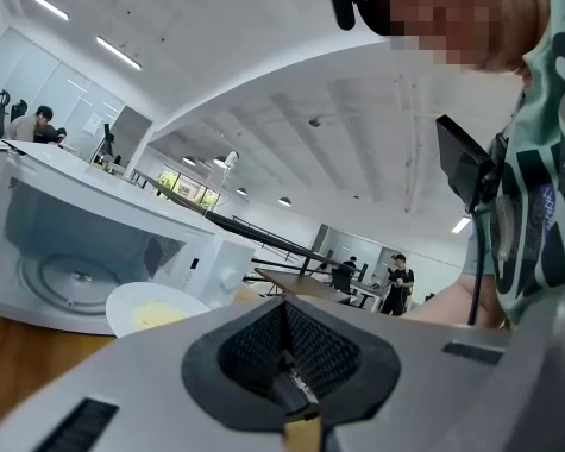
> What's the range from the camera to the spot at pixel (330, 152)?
4.66 m
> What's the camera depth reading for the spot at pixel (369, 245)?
6.21 m
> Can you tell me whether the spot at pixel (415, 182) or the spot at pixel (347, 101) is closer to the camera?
the spot at pixel (347, 101)
